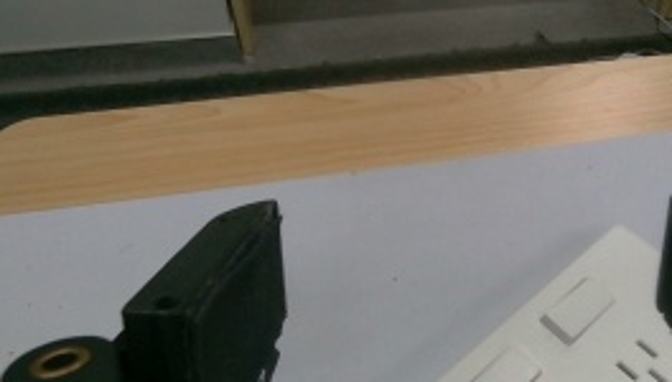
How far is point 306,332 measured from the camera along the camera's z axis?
0.23 meters

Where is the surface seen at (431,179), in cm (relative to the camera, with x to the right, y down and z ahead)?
(4.9, -0.6, 28.1)

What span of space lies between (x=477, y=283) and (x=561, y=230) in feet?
0.17

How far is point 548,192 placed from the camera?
0.884ft

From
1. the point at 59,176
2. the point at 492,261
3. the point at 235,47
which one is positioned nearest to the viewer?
the point at 492,261

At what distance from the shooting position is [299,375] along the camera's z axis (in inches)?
8.50

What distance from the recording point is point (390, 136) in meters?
0.34

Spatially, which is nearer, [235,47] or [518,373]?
[518,373]

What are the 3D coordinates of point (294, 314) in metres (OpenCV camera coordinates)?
(-0.017, 0.052, 0.234)

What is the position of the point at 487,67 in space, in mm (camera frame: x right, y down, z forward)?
(396, -322, 1409)

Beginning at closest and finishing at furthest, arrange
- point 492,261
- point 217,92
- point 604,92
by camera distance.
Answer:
point 492,261 → point 604,92 → point 217,92

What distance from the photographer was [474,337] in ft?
0.72

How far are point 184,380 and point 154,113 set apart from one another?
313mm

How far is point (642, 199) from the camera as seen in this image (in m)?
0.26

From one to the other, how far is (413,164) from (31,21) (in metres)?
1.32

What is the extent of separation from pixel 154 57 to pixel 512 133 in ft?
4.31

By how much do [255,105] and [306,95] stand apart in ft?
0.11

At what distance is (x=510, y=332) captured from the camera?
193 mm

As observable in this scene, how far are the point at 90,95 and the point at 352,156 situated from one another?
4.014ft

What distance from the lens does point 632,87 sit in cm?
35.6

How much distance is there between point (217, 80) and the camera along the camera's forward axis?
1415 mm

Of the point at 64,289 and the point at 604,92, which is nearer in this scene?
the point at 64,289

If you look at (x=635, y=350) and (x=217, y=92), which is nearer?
(x=635, y=350)
